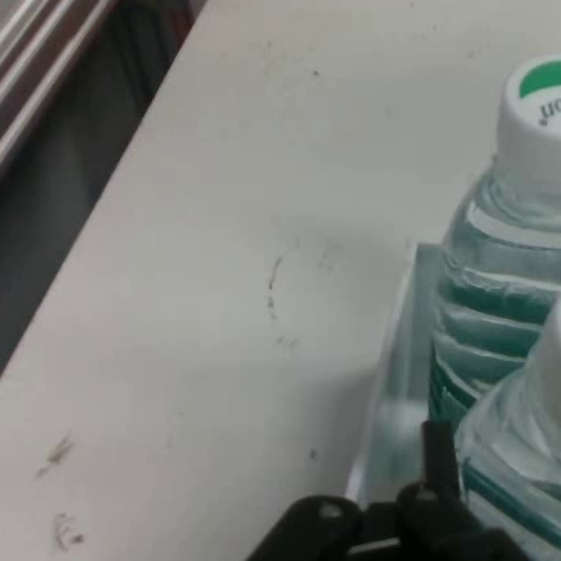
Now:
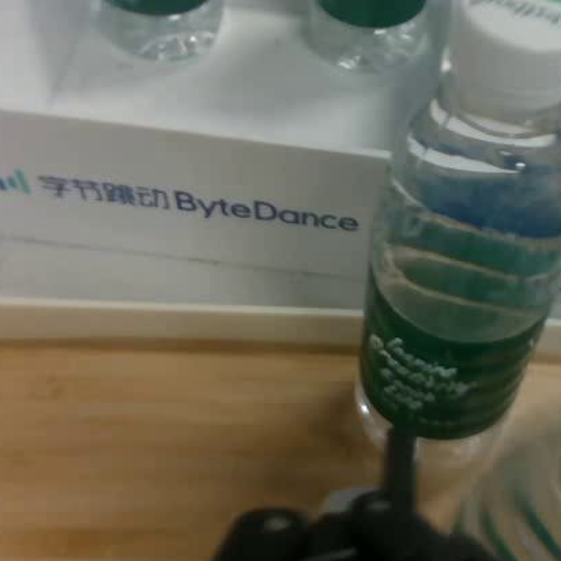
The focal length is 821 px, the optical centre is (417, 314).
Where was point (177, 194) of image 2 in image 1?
out of view
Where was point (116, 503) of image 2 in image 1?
out of view
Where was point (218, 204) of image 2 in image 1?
out of view
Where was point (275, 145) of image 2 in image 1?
out of view
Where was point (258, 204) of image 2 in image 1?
out of view
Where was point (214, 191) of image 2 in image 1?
out of view
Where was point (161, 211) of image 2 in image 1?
out of view
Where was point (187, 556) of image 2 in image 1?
out of view
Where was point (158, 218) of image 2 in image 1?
out of view
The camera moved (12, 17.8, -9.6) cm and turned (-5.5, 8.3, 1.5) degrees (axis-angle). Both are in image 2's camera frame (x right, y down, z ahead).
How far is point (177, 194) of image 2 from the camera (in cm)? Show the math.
In image 1: out of view, so can't triangulate
Depth by eye ≈ 33.0 cm
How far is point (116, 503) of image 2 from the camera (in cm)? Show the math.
In image 1: out of view, so can't triangulate
Depth by eye ≈ 30.5 cm
